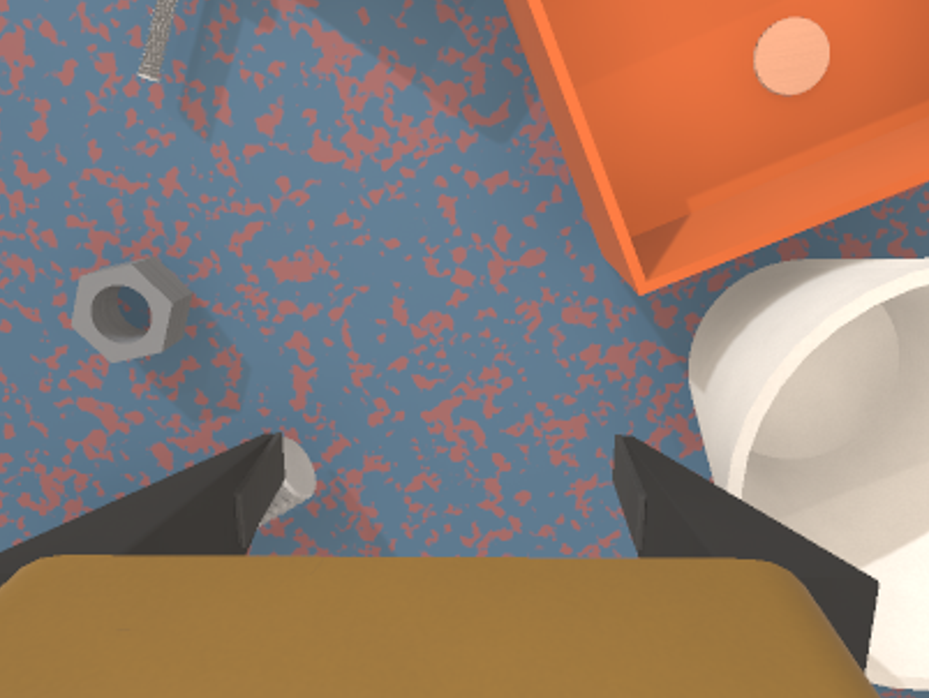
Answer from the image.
How much should the hand move in the plane perpendicular to the gripper's axis to point right at the nut? No need to be exact. Spell it out.
Left four inches / up one inch
I want to point straight at the coin. In my camera view, up or down?
Up
What translation, sideways and vertical only, points the jaws at pixel (218,160)? No need to be exact. Spell it out.
Left three inches / up three inches
To line the hand up with pixel (308,370), how far left or right, and how far up or down? No need to be exact. Spell it out.
Left two inches / up zero inches
The gripper tips — how far from the cup? No need to be exact. Spell it out.
Five inches
What lateral offset separates the coin from the gripper's fingertips? No need to be exact. Spell it out.
Right four inches
